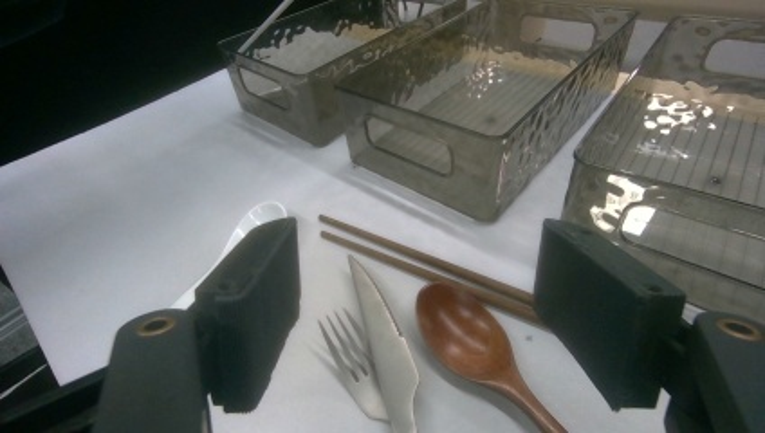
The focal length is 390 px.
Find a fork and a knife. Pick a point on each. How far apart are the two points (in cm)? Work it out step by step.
Fork: at (354, 365), depth: about 22.4 cm
Knife: at (397, 374), depth: about 20.4 cm
Difference in the image plane: about 2.4 cm
Depth difference = 22.4 - 20.4 = 2.0 cm
Straight-line distance = sqrt(difference in the image plane^2 + depth difference^2) = sqrt(2.4^2 + 2.0^2) = 3.1 cm
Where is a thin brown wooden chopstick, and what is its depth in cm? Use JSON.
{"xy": [450, 267], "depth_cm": 26.3}
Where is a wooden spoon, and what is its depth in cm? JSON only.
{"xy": [462, 332], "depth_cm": 21.2}
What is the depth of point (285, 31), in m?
0.47
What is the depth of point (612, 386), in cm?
7.3
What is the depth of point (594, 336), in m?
0.08
